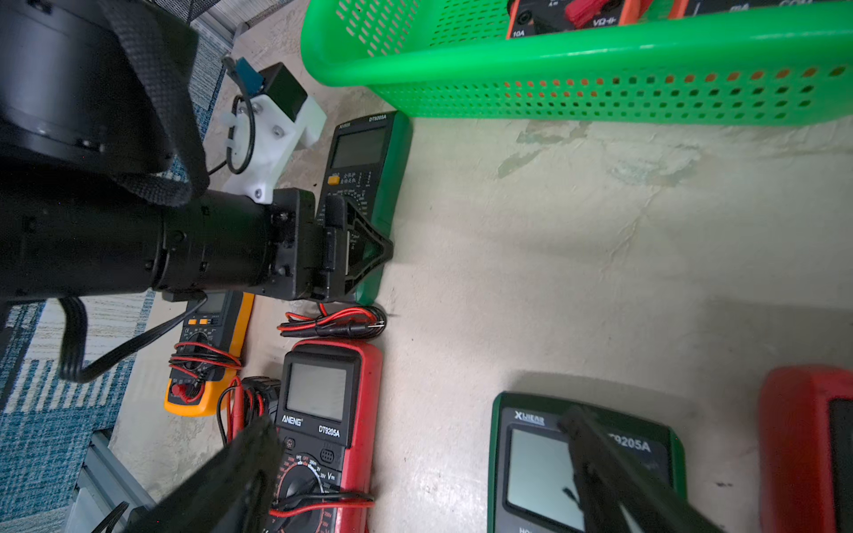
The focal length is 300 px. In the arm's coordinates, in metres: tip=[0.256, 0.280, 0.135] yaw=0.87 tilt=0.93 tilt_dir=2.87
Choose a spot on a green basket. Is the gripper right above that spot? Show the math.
Green basket: at (555, 50)
Going straight down, the gripper lands at: (502, 411)
Error right in the image ≈ 0.057 m
Error up in the image ≈ 0.142 m
Image right, in the arm's axes = (cos(yaw), sin(yaw)) = (cos(0.87), sin(0.87)) = (0.645, 0.764)
Image up, in the arm's axes = (-sin(yaw), cos(yaw)) = (-0.764, 0.645)
Move = error right × image right + error up × image up = 0.057 × (0.645, 0.764) + 0.142 × (-0.764, 0.645) = (-0.072, 0.135) m
Target = tip + move = (0.256, 0.280) + (-0.072, 0.135) = (0.184, 0.415) m
Length of the move = √((-0.072)² + 0.135²) = 0.153 m
Lined up (within 0.02 m)? 0.153 ≥ 0.02, so no
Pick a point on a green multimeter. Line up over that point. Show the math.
Green multimeter: at (370, 153)
Going straight down, the gripper lands at: (502, 411)
Error right in the image ≈ -0.104 m
Error up in the image ≈ 0.202 m
Image right, in the arm's axes = (cos(yaw), sin(yaw)) = (cos(0.87), sin(0.87)) = (0.645, 0.764)
Image up, in the arm's axes = (-sin(yaw), cos(yaw)) = (-0.764, 0.645)
Move = error right × image right + error up × image up = -0.104 × (0.645, 0.764) + 0.202 × (-0.764, 0.645) = (-0.221, 0.051) m
Target = tip + move = (0.256, 0.280) + (-0.221, 0.051) = (0.035, 0.331) m
Length of the move = √((-0.221)² + 0.051²) = 0.227 m
Already lined up (within 0.02 m)? 0.227 ≥ 0.02, so no
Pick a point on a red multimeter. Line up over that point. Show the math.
Red multimeter: at (332, 415)
Going straight down, the gripper lands at: (502, 411)
Error right in the image ≈ -0.126 m
Error up in the image ≈ -0.007 m
Image right, in the arm's axes = (cos(yaw), sin(yaw)) = (cos(0.87), sin(0.87)) = (0.645, 0.764)
Image up, in the arm's axes = (-sin(yaw), cos(yaw)) = (-0.764, 0.645)
Move = error right × image right + error up × image up = -0.126 × (0.645, 0.764) + (-0.007) × (-0.764, 0.645) = (-0.076, -0.101) m
Target = tip + move = (0.256, 0.280) + (-0.076, -0.101) = (0.180, 0.179) m
Length of the move = √((-0.076)² + (-0.101)²) = 0.126 m
Already lined up (within 0.02 m)? 0.126 ≥ 0.02, so no
